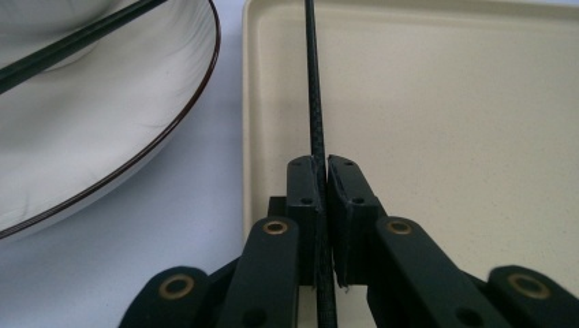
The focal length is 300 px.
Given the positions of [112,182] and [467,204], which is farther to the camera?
[467,204]

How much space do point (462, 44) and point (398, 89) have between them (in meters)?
0.073

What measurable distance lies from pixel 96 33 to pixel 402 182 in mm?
135

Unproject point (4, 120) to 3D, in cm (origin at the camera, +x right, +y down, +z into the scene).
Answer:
(-11.3, -1.7, 11.7)

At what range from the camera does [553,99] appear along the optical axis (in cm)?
17.3

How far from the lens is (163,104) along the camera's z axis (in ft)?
0.414

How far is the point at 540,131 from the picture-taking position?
0.515 ft

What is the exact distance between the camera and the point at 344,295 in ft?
0.277

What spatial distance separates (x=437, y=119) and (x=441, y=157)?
2.5 centimetres

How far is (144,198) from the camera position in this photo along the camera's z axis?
0.111 m

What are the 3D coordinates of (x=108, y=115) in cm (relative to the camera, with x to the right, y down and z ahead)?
(-7.6, -2.1, 12.4)

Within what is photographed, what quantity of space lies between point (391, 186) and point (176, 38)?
0.124 m

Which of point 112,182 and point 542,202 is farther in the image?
point 542,202

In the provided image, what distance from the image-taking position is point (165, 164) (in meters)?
0.120

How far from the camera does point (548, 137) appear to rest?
156mm

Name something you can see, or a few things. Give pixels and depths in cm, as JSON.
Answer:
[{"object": "black chopstick", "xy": [314, 88], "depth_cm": 12.0}]

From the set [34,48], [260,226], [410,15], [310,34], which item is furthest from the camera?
[410,15]

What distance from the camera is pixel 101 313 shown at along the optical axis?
9.0 cm
